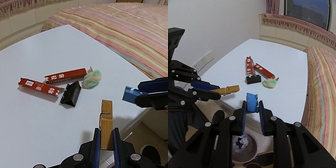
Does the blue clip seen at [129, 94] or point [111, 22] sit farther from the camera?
point [111, 22]
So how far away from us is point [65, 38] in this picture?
approximately 359 millimetres
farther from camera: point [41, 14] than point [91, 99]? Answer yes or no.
yes
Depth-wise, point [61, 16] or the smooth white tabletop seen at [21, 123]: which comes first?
the smooth white tabletop seen at [21, 123]
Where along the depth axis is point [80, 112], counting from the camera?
approximately 195 millimetres
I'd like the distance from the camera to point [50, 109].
approximately 198 millimetres
